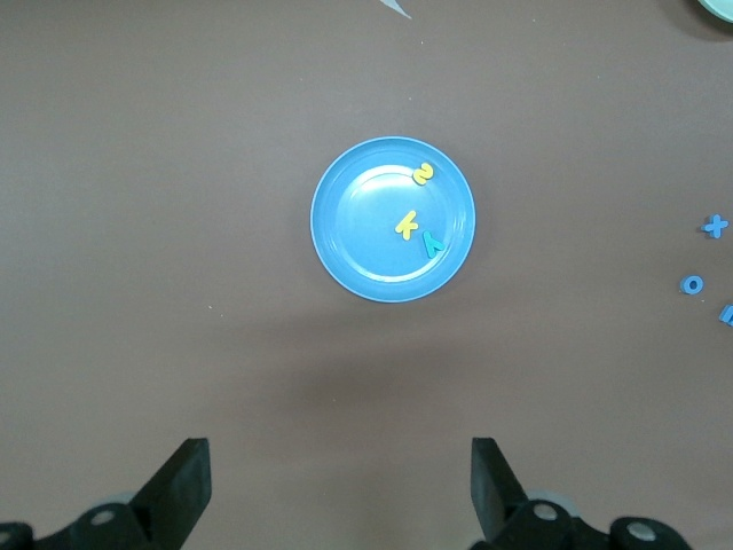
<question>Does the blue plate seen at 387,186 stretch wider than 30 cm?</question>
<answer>No</answer>
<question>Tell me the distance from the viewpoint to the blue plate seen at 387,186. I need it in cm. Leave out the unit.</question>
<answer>54.1</answer>
